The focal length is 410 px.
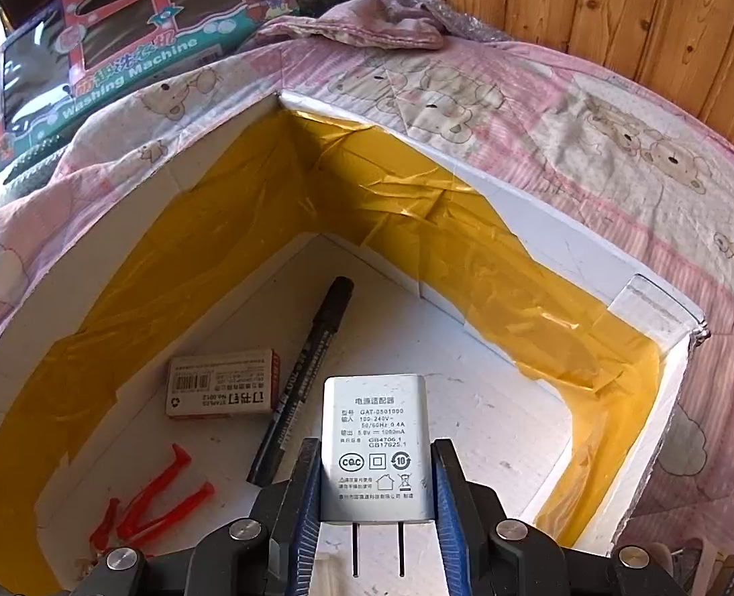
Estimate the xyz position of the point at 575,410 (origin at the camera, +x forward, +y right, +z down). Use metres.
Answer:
(0.202, 0.115, 0.060)

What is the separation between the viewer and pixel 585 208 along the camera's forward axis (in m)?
0.299

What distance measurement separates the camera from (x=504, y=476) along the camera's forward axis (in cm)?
20.0

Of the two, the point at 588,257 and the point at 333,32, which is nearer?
the point at 588,257

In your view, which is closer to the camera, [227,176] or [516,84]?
[227,176]

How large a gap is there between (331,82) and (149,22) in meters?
0.302

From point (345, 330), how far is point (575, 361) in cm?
13.7

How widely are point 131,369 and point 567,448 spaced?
26.1cm

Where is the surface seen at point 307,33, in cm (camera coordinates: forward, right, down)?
(44.5, -7.5, -34.0)

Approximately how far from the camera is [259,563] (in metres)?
0.068

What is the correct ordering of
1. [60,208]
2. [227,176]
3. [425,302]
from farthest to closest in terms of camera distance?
[60,208] > [425,302] > [227,176]

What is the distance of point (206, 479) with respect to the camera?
21.2cm

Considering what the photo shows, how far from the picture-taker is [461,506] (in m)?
0.082

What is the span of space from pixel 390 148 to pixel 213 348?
16.8 centimetres

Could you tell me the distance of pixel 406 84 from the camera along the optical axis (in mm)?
411

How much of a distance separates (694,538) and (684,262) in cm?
21.3

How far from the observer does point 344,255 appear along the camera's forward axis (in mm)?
283

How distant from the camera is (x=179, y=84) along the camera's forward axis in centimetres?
40.7

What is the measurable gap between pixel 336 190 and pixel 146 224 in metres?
0.106

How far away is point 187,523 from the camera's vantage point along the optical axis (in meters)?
0.197

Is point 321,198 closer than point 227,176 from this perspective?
No

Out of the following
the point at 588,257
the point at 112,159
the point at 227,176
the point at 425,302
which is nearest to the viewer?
the point at 588,257

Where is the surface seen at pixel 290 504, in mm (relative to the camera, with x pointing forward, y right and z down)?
(84, -18, 46)
